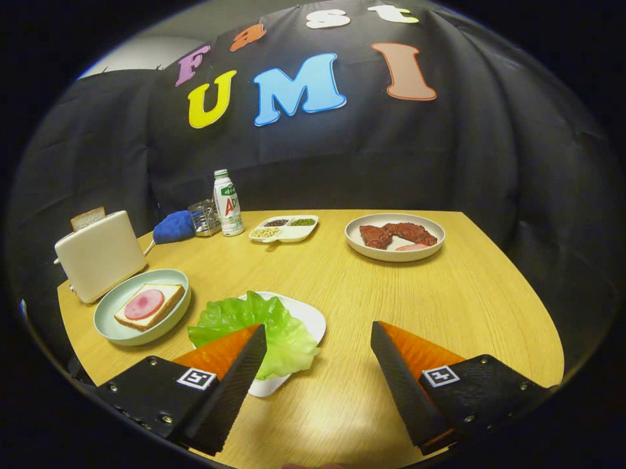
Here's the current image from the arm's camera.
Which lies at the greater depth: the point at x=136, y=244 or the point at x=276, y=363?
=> The point at x=136, y=244.
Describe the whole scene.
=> A light wooden table holds a white toaster, a bottle, a divided dish and several plates of food, including lettuce, dark reddish meat and bread topped with a pink slice. Two black and orange gripper fingers reach in from the bottom. Behind the table, colourful letters hang on a black cloth.
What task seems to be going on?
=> A sandwich seems to be being put together.
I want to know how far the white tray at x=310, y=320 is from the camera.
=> 22.2 cm.
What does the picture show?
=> A fisheye view of a gripper over a wooden table set with food and a toaster, in front of a black cloth with colourful letters.
